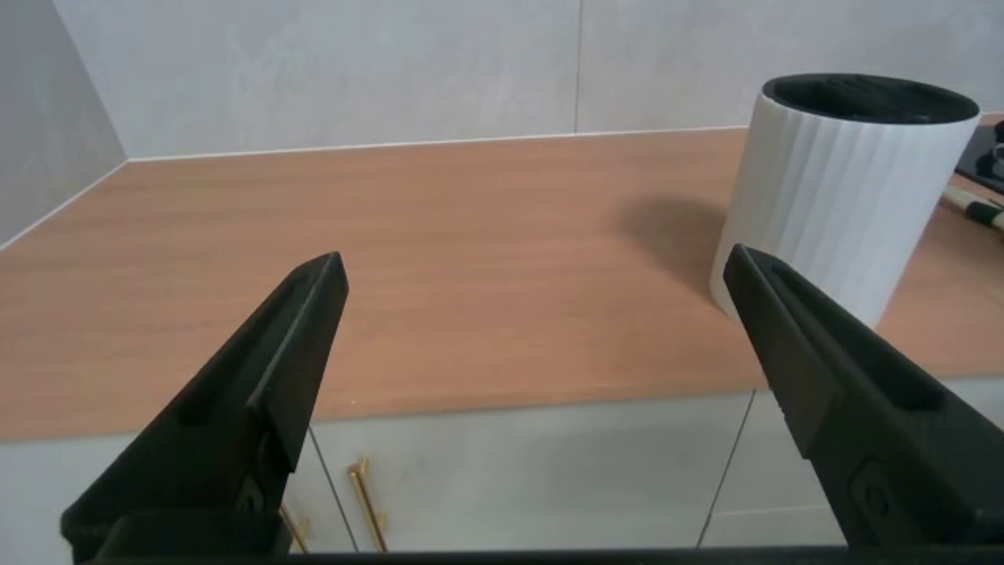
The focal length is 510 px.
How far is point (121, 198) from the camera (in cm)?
71.4
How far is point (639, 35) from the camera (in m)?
0.791
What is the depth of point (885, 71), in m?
0.858
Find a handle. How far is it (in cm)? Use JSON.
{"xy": [374, 517], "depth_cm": 49.0}
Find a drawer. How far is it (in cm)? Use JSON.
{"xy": [587, 476], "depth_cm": 49.0}
